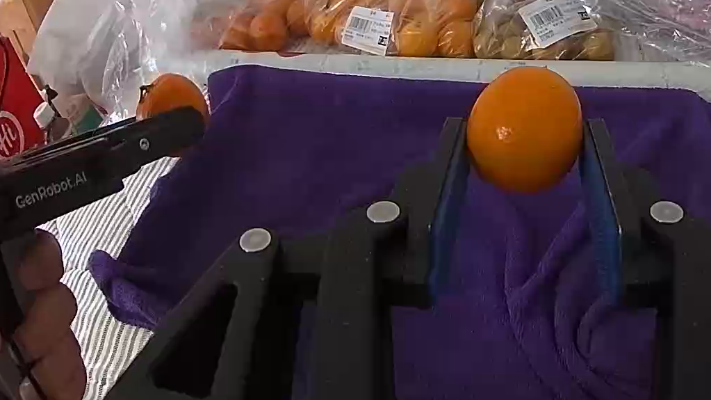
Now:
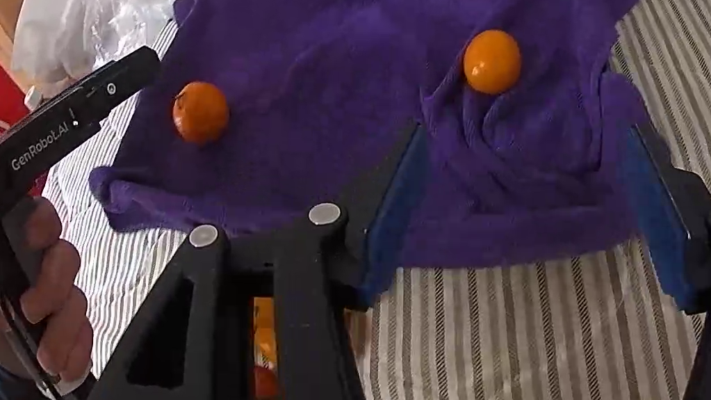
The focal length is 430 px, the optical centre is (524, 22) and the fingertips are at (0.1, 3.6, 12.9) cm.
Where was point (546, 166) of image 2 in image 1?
[644, 383]
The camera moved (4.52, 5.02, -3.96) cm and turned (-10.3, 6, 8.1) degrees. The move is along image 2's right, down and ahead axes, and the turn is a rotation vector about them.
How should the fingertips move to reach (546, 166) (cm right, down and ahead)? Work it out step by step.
Same point in image 1: (644, 383)
Lens distortion: too large to triangulate
Depth by eye ≈ 19.7 cm
Right of the camera ≈ 1.0 cm
Down from the camera ≈ 6.9 cm
From the fingertips = (right, down, depth) - fingertips = (1.0, 6.9, 19.7) - (0.1, 3.6, 12.9) = (0.9, 3.3, 6.8) cm
Is that point where the fingertips would close? no
